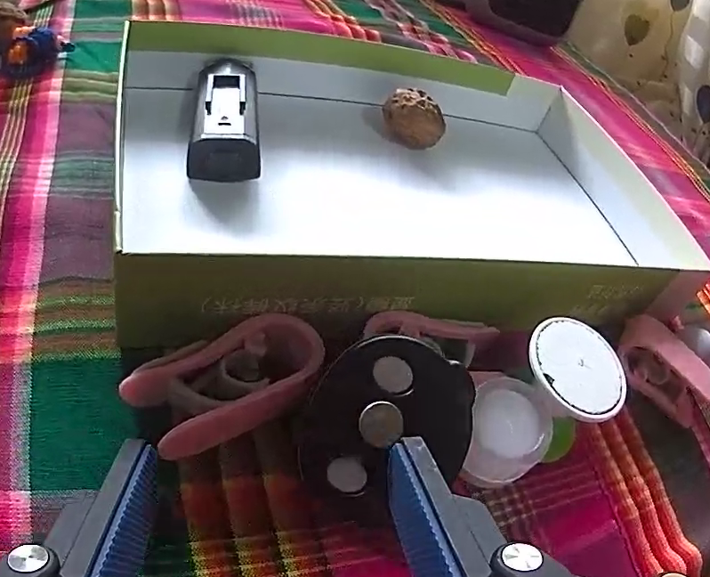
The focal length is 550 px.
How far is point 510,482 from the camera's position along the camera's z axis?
0.147 meters

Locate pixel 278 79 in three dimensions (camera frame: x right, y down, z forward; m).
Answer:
(-0.033, -0.098, 0.243)

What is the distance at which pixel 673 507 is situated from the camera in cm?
16.2

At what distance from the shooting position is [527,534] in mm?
139

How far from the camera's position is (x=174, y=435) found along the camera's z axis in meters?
0.113

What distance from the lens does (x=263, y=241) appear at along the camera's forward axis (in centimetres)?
18.0

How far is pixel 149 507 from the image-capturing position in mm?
106

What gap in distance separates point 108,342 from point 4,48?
186mm

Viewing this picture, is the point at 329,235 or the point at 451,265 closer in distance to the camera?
the point at 451,265

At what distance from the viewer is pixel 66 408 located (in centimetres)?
12.1

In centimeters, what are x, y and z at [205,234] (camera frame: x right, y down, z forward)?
(-4.9, -1.8, 17.4)

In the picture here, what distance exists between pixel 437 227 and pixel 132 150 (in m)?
0.123

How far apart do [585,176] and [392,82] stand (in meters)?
0.118

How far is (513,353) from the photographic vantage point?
0.595ft

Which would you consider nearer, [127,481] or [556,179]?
[127,481]

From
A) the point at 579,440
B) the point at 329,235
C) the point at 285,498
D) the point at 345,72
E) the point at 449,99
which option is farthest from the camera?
the point at 449,99

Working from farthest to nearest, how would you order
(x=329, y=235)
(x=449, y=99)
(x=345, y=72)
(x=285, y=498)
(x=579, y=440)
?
(x=449, y=99)
(x=345, y=72)
(x=329, y=235)
(x=579, y=440)
(x=285, y=498)

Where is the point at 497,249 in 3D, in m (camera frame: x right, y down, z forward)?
(0.059, -0.016, 0.221)

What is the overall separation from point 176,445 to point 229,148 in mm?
110

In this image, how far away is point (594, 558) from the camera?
5.47 inches

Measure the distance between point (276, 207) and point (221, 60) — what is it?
7.6cm

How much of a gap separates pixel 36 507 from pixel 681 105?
0.789 metres

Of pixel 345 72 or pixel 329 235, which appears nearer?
pixel 329 235
